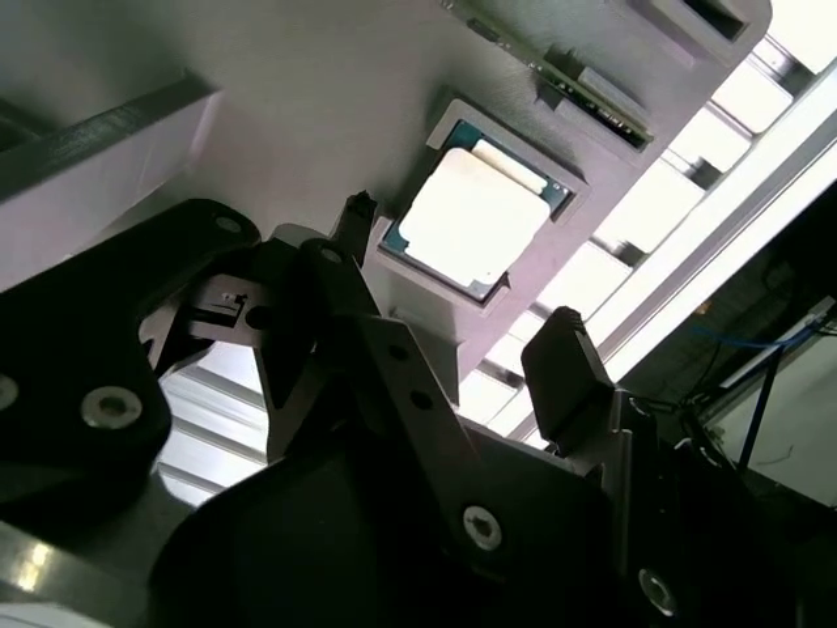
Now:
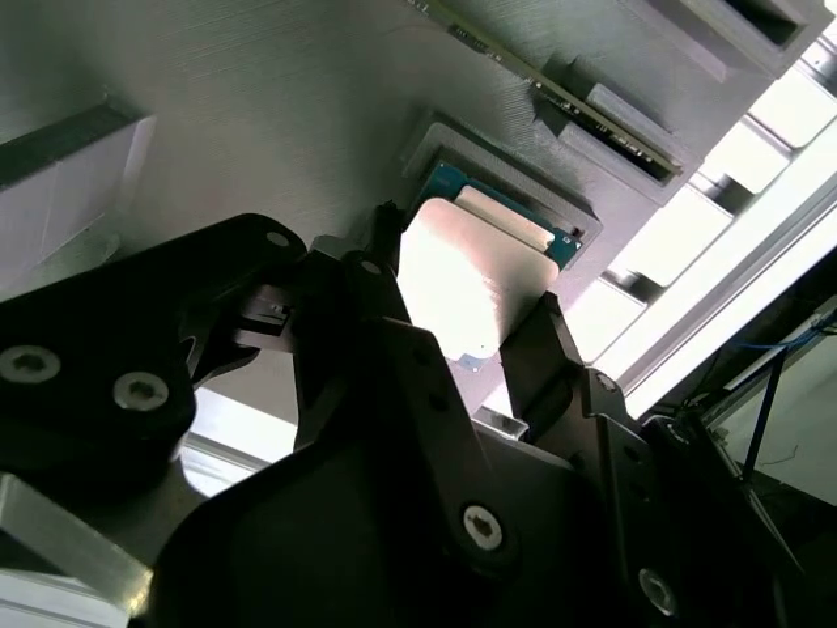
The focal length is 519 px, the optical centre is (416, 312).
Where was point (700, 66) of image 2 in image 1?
[672, 57]
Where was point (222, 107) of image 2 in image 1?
[279, 85]
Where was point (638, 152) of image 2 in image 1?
[620, 123]
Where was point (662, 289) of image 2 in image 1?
[645, 255]
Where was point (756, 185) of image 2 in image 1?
[723, 164]
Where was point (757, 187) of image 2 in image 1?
[725, 167]
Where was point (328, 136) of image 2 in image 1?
[366, 111]
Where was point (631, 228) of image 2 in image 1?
[616, 194]
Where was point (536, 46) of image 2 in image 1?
[539, 39]
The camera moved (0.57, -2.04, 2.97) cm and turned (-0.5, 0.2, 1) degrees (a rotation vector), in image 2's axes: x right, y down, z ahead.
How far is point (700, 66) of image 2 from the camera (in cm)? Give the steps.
Same point in image 1: (672, 57)
Lens distortion: small
Corrected for the turn = (672, 57) rotated by (0.5, -0.2, -1) degrees = (666, 47)
Disparity in x = 666 − 700 = -34 px
Pixels from centre = 666 − 416 = 250 px
Depth = (focal length × move right − pixels from centre × move ahead) ÷ disparity = (519 × 0.57 − 250 × 2.97) ÷ (-34) = (295.83 − 742.5) ÷ (-34) = -446.67 ÷ (-34) = 13.1 cm
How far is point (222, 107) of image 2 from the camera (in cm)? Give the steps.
Same point in image 1: (279, 85)
Lens distortion: small
Corrected for the turn = (279, 85) rotated by (0.5, -0.2, -1) degrees = (273, 82)
Disparity in x = 273 − 222 = 51 px
Pixels from centre = 273 − 416 = -143 px
Depth = (focal length × move right − pixels from centre × move ahead) ÷ disparity = (519 × 0.57 − (-143) × 2.97) ÷ 51 = (295.83 − (-424.71)) ÷ 51 = 720.54 ÷ 51 = 14.1 cm
